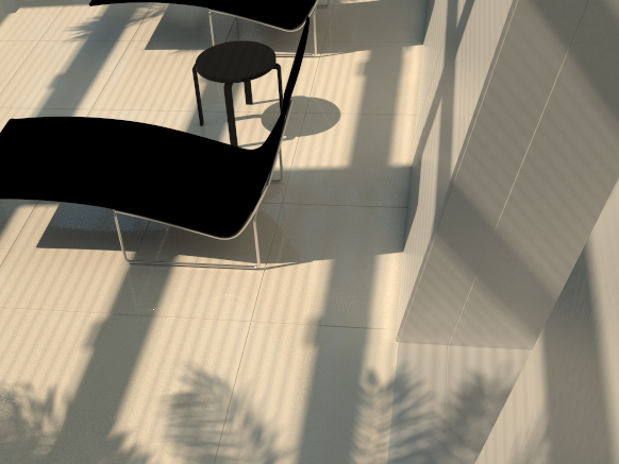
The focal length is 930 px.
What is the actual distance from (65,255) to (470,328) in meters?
2.53

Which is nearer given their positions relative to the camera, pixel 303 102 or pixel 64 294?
pixel 64 294

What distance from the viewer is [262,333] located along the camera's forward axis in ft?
16.6

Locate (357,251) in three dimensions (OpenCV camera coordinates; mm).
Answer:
(288, 121, 5604)

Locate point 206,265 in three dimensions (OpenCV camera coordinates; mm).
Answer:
(-614, 206, 5532)

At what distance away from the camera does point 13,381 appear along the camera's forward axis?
4.84 metres

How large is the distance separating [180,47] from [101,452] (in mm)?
4346

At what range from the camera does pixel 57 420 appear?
4.60 metres

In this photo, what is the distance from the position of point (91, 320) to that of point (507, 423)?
3.40m

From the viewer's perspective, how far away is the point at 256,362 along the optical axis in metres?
4.88

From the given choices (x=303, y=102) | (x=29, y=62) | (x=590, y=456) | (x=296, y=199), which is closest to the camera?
(x=590, y=456)

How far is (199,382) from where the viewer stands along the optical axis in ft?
15.7

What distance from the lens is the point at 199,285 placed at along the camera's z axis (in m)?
5.42

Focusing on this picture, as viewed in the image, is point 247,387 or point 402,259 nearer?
point 247,387

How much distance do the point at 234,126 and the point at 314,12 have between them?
4.67 ft

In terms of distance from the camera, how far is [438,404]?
4.59 m

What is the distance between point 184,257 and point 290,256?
0.65 meters

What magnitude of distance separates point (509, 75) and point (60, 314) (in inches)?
111

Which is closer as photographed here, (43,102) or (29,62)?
(43,102)

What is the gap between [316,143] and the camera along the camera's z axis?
6589mm

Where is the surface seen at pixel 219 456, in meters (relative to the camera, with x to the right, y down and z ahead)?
(-0.43, 1.08, 4.37)

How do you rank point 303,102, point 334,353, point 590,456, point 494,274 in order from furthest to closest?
1. point 303,102
2. point 334,353
3. point 494,274
4. point 590,456

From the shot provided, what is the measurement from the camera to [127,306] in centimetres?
529
